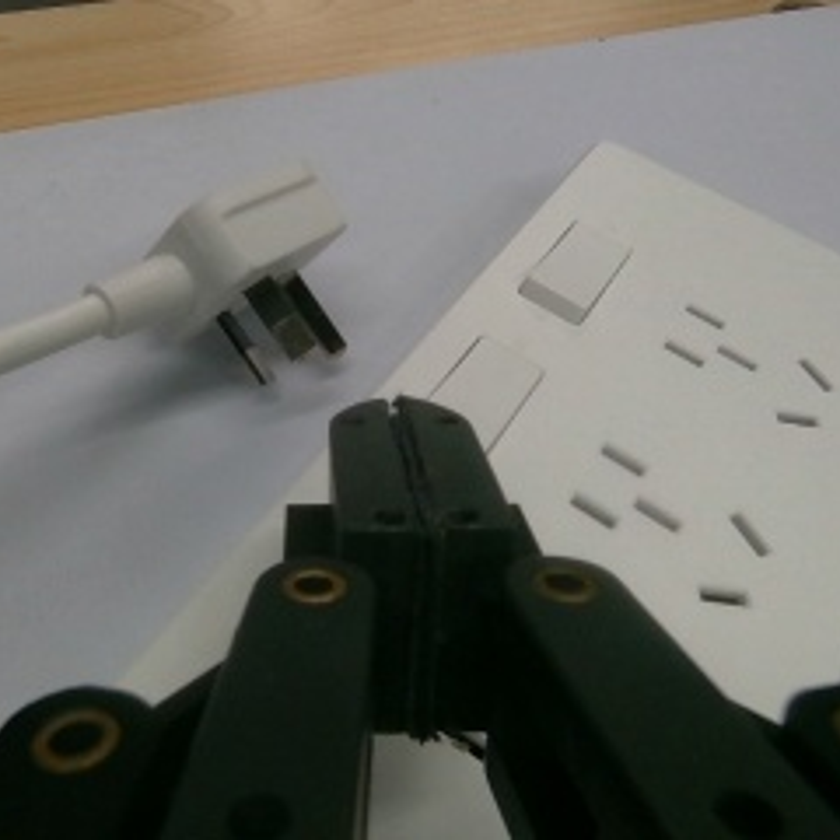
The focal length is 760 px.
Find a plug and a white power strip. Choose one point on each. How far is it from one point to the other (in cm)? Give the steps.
Plug: pixel (236, 250), depth ≈ 13.6 cm
White power strip: pixel (677, 362), depth ≈ 14.6 cm
Difference in the image plane ≈ 8.6 cm
Depth difference = 14.6 - 13.6 = 1.0 cm
Total distance = sqrt(difference in the image plane^2 + depth difference^2) = sqrt(8.6^2 + 1.0^2) = 8.7 cm
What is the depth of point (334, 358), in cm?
16.2
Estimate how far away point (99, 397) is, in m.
0.158
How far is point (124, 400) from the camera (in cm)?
15.9
